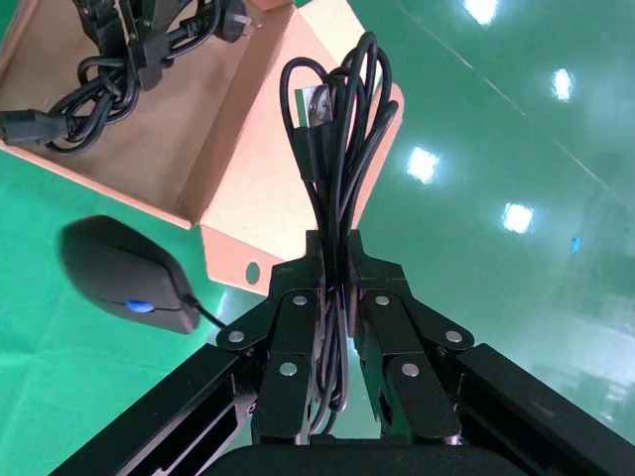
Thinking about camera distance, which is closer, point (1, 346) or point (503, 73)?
point (1, 346)

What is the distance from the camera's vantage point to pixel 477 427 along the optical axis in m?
0.09

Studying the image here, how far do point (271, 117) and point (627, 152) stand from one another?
36.92 inches

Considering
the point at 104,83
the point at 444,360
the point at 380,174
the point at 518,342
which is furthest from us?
the point at 518,342

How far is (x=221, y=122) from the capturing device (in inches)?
16.54

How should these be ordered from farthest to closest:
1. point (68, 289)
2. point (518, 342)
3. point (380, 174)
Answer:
point (518, 342) → point (380, 174) → point (68, 289)

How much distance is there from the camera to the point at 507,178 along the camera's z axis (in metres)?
0.75

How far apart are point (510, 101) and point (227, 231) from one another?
1.803 ft

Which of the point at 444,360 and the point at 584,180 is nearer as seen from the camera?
the point at 444,360

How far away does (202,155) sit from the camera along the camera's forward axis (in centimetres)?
42.1

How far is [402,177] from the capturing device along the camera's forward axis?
0.60m

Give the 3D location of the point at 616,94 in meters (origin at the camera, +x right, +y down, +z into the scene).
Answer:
(0.627, -0.301, 0.916)

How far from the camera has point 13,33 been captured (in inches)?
12.43

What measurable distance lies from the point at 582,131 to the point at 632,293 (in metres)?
0.54

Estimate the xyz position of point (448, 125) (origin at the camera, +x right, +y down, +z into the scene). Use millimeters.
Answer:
(193, -166, 641)

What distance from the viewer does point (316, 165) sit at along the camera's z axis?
139mm

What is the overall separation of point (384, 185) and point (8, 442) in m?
0.49

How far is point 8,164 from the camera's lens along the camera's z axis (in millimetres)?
347

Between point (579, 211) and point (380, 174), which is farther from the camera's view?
point (579, 211)

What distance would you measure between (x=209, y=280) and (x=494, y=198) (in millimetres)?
507

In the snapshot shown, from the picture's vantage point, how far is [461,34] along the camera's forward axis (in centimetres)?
62.7

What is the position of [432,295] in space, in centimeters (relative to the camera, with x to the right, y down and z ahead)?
(18.0, 9.0, 68.4)

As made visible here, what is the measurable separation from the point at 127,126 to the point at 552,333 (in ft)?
3.00
